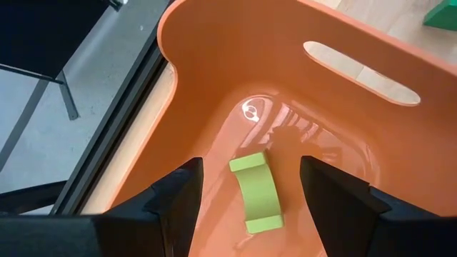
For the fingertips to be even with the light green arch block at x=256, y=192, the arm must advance 7 centimeters.
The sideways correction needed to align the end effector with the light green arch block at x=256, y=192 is 1 centimeter to the right.
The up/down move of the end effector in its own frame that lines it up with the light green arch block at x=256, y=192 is 6 centimeters down.
